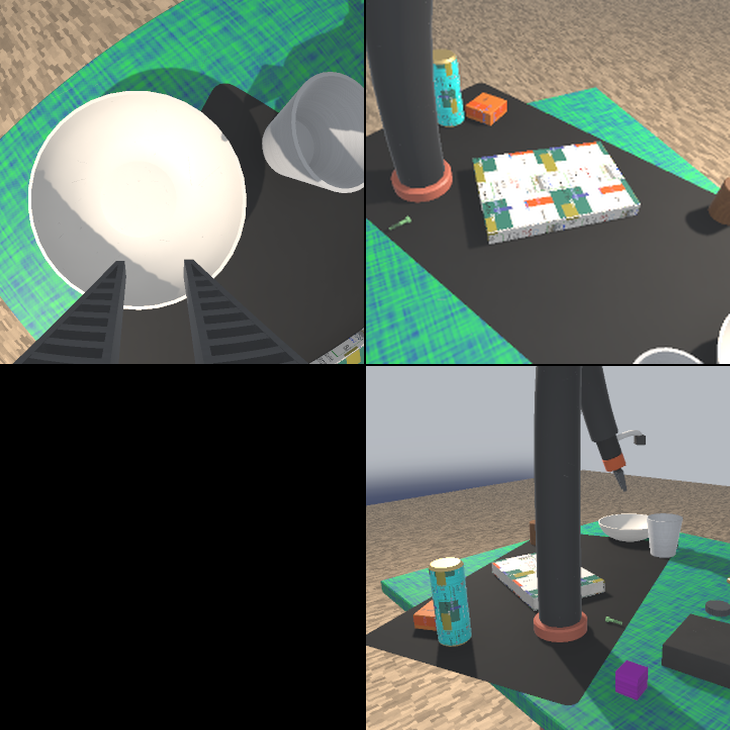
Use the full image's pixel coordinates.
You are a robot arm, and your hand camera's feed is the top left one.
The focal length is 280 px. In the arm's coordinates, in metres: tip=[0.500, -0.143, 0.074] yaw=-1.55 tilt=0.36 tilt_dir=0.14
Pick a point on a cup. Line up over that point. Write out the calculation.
Cup: pixel (328, 135)
Spot straight below the gripper: (160, 222)
Error right in the picture ≈ 0.157 m
Error up in the picture ≈ 0.077 m
Picture right, in the arm's axes = (cos(yaw), sin(yaw)) = (cos(-1.55), sin(-1.55)) = (0.021, -1.000)
Picture up, in the arm's axes = (-sin(yaw), cos(yaw)) = (1.000, 0.021)
Move = error right · picture right + error up · picture up = 0.157 · (0.021, -1.000) + 0.077 · (1.000, 0.021) = (0.080, -0.155) m
Target = tip + move = (0.500, -0.143) + (0.080, -0.155) = (0.580, -0.298) m
Length of the move = √(0.080² + (-0.155)²) = 0.174 m
Lined up before the move (within 0.02 m)? 0.174 ≥ 0.02, so no
